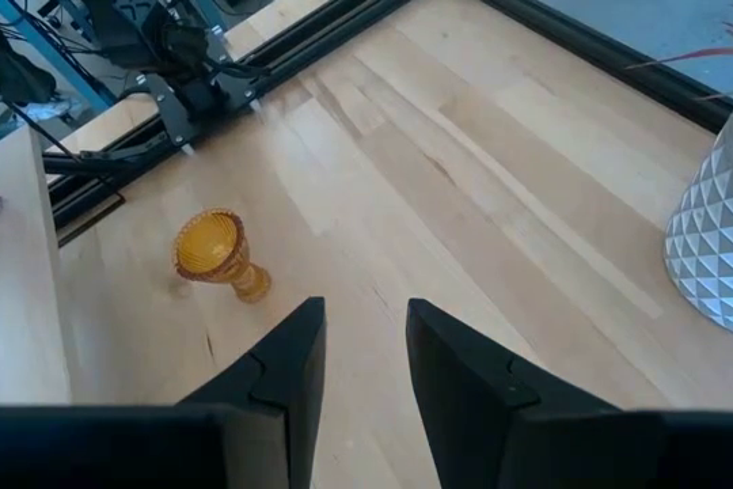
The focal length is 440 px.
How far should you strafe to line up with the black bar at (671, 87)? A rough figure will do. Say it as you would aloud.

Two hundred ninety-nine millimetres right

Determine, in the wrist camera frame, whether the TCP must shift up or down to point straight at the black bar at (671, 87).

Up

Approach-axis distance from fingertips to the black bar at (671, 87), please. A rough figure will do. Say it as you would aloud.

Three hundred twenty-three millimetres

